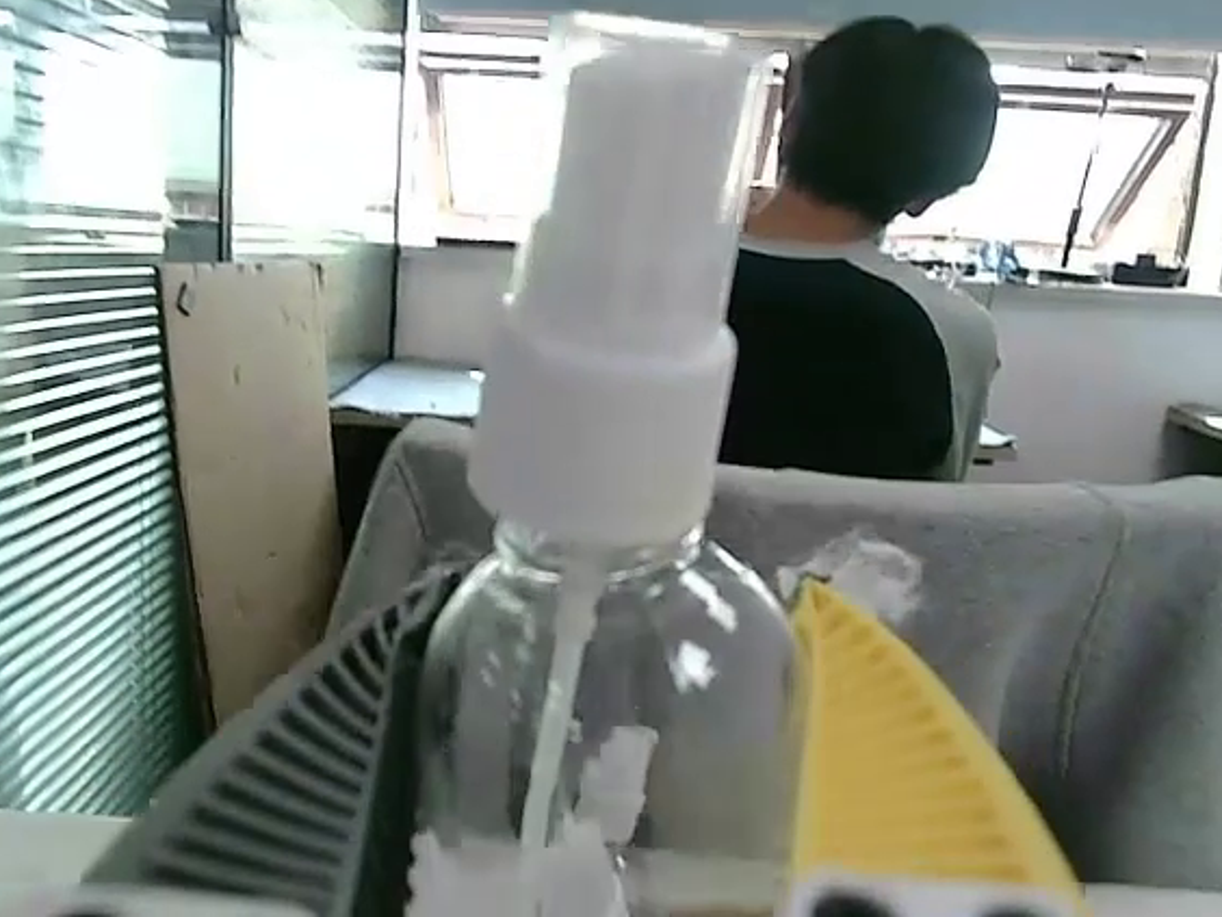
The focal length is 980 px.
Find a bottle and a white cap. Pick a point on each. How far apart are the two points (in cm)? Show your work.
Bottle: pixel (612, 712), depth ≈ 9.1 cm
White cap: pixel (612, 352), depth ≈ 8.4 cm
Difference across the image ≈ 3.3 cm
Depth difference = 9.1 - 8.4 = 0.7 cm
Total distance = √(difference across the image² + depth difference²) = √(3.3² + 0.7²) = 3.4 cm
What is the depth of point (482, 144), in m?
2.26
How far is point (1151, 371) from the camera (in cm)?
218.9
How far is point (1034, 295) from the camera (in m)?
2.18
